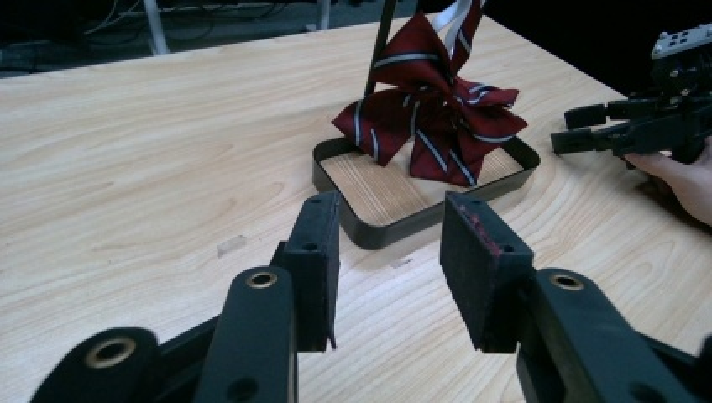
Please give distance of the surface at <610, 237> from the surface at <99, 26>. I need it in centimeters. 189.7 centimeters
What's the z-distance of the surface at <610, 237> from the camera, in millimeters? 325 millimeters
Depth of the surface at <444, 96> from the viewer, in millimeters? 276 millimeters
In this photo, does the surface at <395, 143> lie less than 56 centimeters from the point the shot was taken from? yes
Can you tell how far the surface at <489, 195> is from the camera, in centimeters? 32.1 centimeters
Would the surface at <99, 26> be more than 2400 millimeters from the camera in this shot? no
